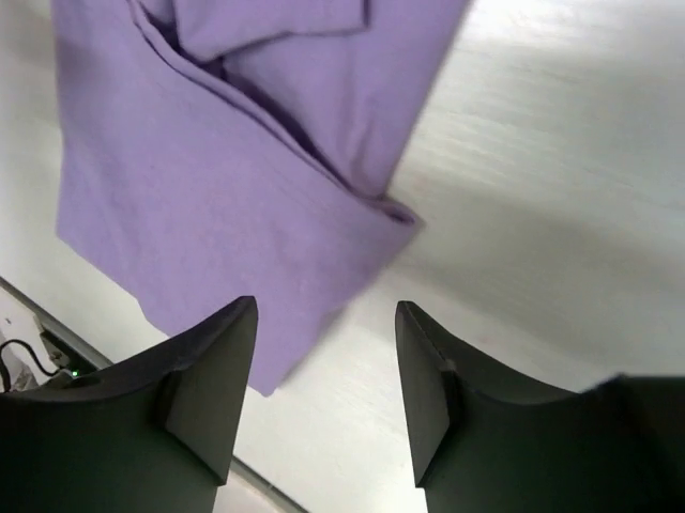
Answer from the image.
Along the camera's viewing axis, pixel 569,119 is fourteen centimetres out.
Comparing how far pixel 565,370 and pixel 101,219 are from the camera, the farther is pixel 101,219.
Of pixel 232,33 and pixel 561,115, the one farther from the camera is pixel 232,33.
The camera is separated from pixel 204,292 by thirty-one centimetres.
Relative to the camera, pixel 535,310 sits at a depth of eighteen centimetres.
Measured in 3D, the distance from pixel 561,115 to pixel 101,219 is thirty-four centimetres.
